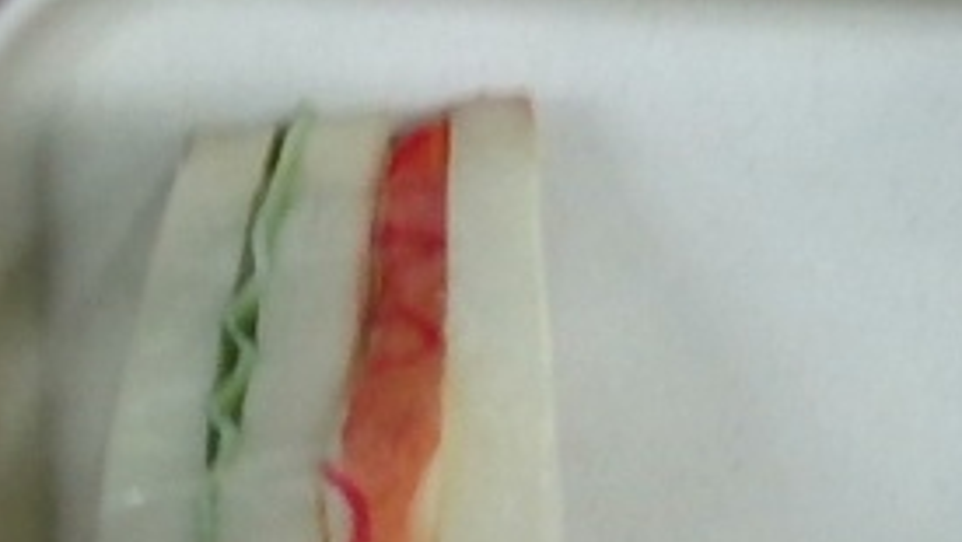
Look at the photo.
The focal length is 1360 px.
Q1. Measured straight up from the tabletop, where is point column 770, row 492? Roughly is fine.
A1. around 0 mm

